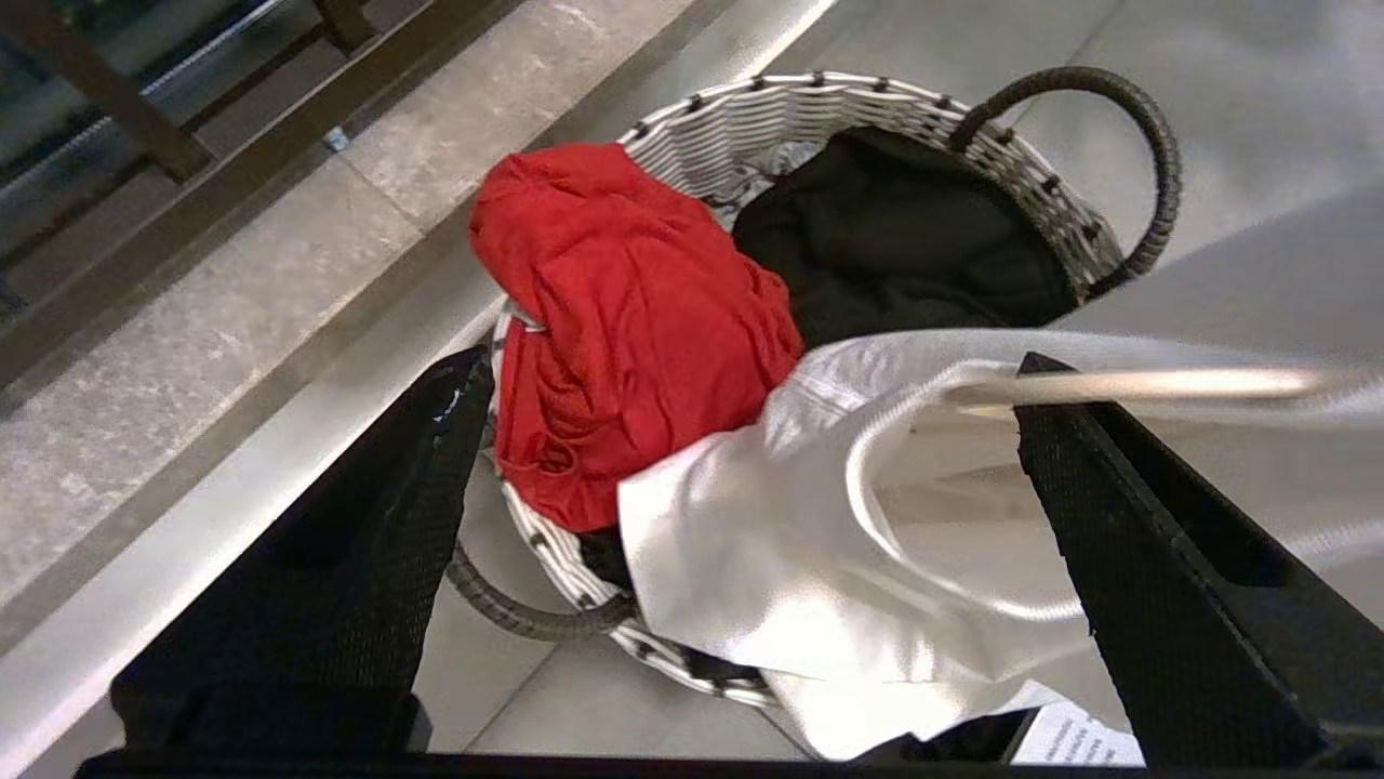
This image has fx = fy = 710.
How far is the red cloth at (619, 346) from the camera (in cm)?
38.4
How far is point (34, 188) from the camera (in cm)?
40.8
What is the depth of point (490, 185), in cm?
37.9
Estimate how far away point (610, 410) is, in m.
0.37
